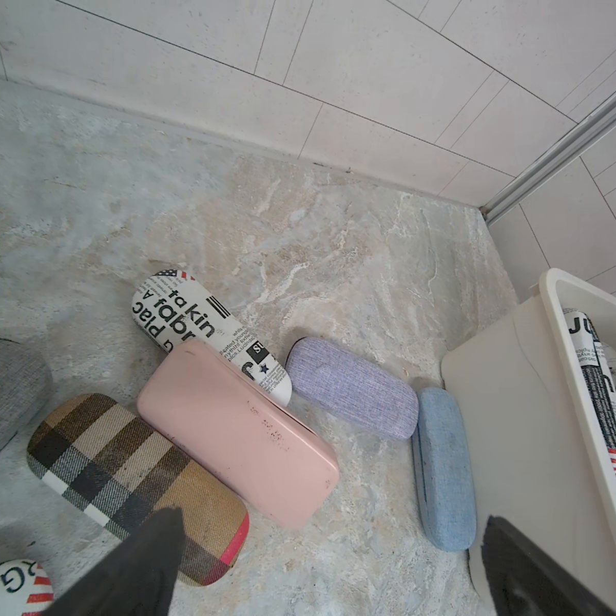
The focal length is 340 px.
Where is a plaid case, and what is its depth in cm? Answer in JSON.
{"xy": [134, 480], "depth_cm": 23.2}
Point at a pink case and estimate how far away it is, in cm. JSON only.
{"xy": [236, 432], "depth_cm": 26.5}
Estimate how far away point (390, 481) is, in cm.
36.4
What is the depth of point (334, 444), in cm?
34.9
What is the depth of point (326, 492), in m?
0.277
